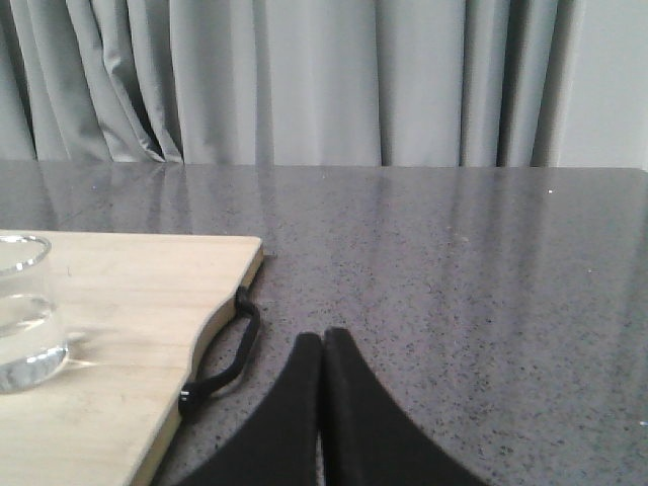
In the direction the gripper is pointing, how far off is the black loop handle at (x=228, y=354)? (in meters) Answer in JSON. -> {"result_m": 0.148}
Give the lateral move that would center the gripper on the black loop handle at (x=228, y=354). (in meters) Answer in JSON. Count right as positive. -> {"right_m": -0.056}
